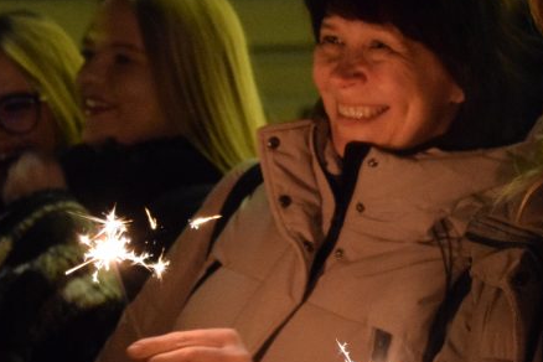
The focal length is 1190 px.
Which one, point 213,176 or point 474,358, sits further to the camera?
point 213,176

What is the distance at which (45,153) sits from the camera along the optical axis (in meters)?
3.40

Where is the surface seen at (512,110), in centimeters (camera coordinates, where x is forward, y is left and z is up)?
(236, -48, 14)

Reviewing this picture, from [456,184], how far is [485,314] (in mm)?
443

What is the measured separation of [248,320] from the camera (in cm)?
228

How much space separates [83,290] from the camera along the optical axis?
9.32 ft

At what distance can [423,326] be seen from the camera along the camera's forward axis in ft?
7.02

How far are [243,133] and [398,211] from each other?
108 centimetres

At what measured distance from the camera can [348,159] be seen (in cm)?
238

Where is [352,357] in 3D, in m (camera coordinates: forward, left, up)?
(2.17, -0.15, -0.32)

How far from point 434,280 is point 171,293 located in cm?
63

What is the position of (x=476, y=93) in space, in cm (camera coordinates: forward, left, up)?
(233, -40, 17)

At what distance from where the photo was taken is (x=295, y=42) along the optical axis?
1622 cm

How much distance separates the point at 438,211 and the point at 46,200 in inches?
45.7

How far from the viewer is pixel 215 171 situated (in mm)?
3120

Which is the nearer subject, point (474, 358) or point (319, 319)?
point (474, 358)

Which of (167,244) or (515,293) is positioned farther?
(167,244)

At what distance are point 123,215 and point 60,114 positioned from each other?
571 millimetres

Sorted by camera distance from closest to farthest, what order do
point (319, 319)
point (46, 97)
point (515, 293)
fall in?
point (515, 293) → point (319, 319) → point (46, 97)

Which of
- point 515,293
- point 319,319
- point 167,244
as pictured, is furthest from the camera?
point 167,244

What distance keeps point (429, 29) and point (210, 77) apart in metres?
1.02

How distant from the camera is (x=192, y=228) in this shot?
102 inches

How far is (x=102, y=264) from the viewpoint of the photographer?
290 cm
